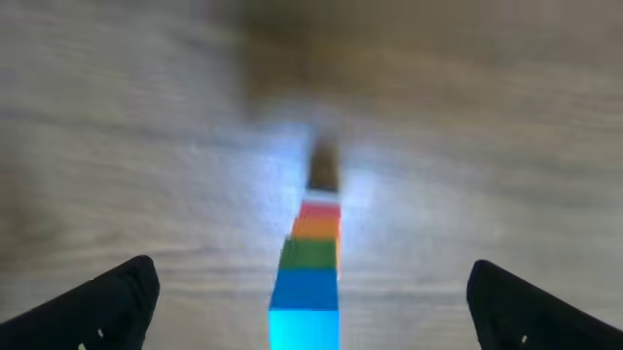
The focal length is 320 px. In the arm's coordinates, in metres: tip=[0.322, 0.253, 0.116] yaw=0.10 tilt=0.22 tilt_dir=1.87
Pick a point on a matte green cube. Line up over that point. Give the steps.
Matte green cube: at (306, 254)
Going straight down, the gripper lands at: (321, 169)
Offset right in the picture ≈ -0.004 m
Offset up in the picture ≈ -0.016 m
Picture right, in the arm's axes = (cos(yaw), sin(yaw)) = (cos(0.10), sin(0.10)) = (0.995, 0.100)
Picture up, in the arm's axes = (-sin(yaw), cos(yaw)) = (-0.100, 0.995)
Move = offset right × picture right + offset up × picture up = -0.004 × (0.995, 0.100) + (-0.016) × (-0.100, 0.995) = (-0.002, -0.016) m
Target = tip + move = (0.322, 0.253) + (-0.002, -0.016) = (0.320, 0.237) m
Length of the move = √((-0.002)² + (-0.016)²) = 0.016 m
Lined up already (within 0.02 m)? 0.016 < 0.02, so yes
